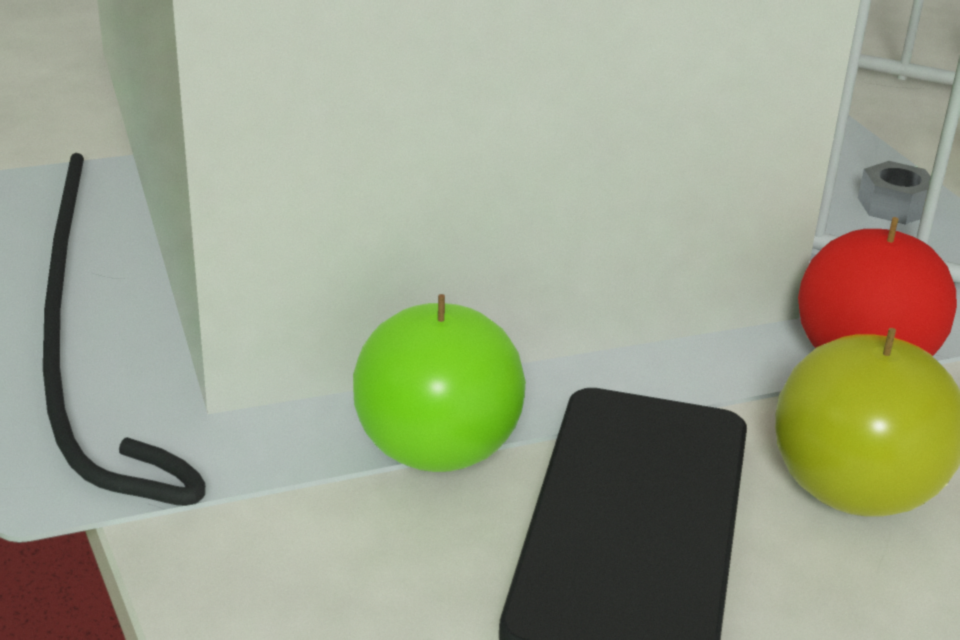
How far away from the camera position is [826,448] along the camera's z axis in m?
0.479

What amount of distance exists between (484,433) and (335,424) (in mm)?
75

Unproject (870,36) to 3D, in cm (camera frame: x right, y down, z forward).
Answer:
(25.6, -18.6, 91.5)

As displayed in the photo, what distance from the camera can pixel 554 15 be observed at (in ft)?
1.634

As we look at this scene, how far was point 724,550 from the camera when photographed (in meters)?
0.474

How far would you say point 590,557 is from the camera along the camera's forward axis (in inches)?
18.45

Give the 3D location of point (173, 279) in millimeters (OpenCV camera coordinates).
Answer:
(-132, -17, 600)

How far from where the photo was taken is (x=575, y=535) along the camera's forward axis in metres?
0.478

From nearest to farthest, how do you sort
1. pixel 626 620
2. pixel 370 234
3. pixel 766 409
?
1. pixel 626 620
2. pixel 370 234
3. pixel 766 409

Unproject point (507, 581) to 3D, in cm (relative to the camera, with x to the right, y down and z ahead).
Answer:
(0.9, 8.9, 47.3)

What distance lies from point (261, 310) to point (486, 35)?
13.2 centimetres

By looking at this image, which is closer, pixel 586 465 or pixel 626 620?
pixel 626 620

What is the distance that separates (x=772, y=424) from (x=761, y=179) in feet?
0.327

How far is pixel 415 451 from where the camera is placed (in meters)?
0.491

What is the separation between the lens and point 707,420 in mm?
536

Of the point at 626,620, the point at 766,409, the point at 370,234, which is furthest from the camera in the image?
the point at 766,409

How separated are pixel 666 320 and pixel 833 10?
14.3 cm

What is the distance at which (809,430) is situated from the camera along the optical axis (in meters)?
0.484

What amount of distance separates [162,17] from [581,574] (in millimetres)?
240

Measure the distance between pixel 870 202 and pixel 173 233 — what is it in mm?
345

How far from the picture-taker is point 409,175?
1.685ft

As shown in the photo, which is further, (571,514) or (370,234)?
(370,234)

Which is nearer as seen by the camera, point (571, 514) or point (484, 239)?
point (571, 514)
